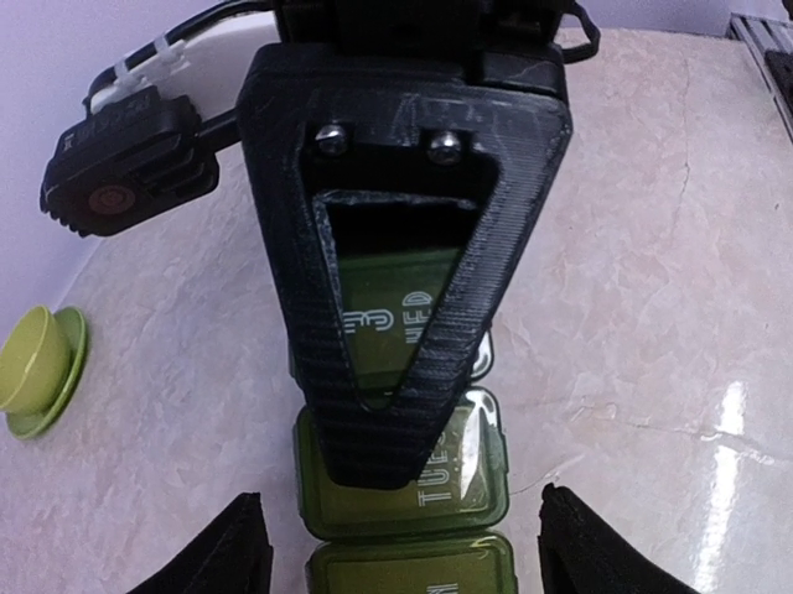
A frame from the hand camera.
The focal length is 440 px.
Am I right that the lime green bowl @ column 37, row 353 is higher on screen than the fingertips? Yes.
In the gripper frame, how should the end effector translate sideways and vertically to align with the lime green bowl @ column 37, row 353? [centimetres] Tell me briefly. Shift 30.4 cm left and 7.8 cm down.
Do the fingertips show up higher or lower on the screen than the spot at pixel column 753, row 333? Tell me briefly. In the photo, the fingertips appear lower than the spot at pixel column 753, row 333.
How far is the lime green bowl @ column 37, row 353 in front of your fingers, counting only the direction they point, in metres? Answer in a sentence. The forward offset of the lime green bowl @ column 37, row 353 from the gripper's fingertips along the gripper's pointing direction is 0.170 m.
